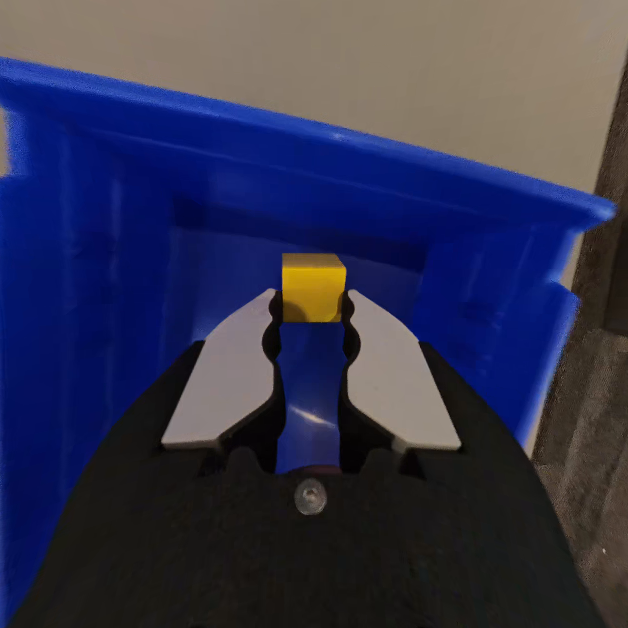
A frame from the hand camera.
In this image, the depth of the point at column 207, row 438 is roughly 6.2cm.
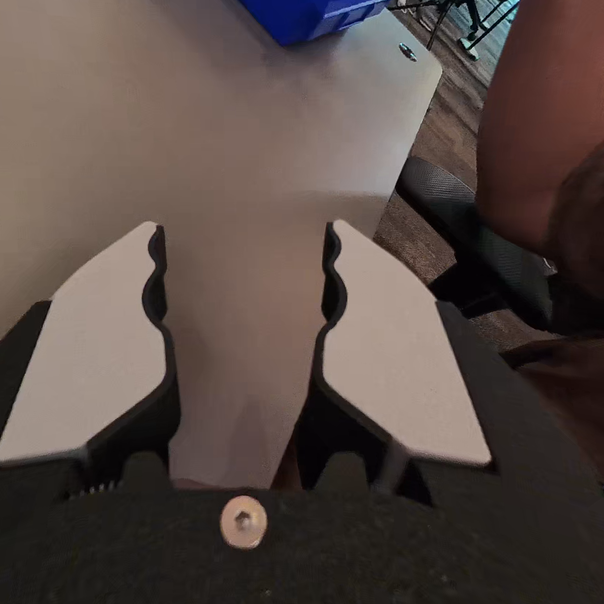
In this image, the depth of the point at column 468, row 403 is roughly 7.6cm.
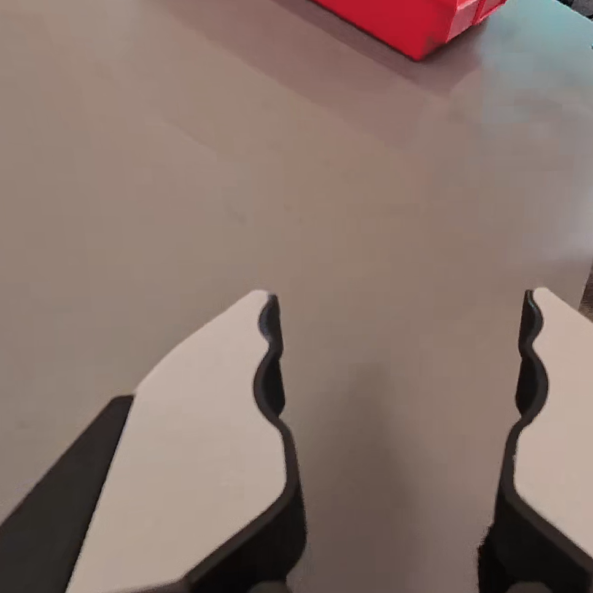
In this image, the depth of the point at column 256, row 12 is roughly 40.2cm.
